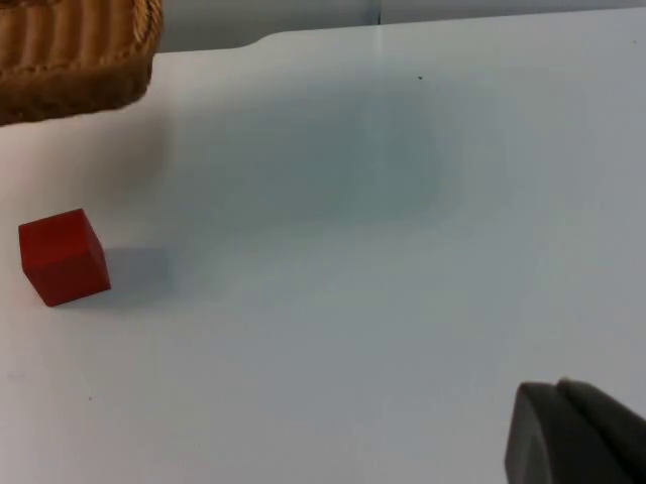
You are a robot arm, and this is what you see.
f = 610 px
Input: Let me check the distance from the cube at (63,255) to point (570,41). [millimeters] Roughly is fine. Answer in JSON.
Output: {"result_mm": 583}
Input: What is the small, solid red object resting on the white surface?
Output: A red cube.
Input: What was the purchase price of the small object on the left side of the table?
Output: The photo cannot show its price.
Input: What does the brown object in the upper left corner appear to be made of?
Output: It appears to be made of a woven, wicker-like material.
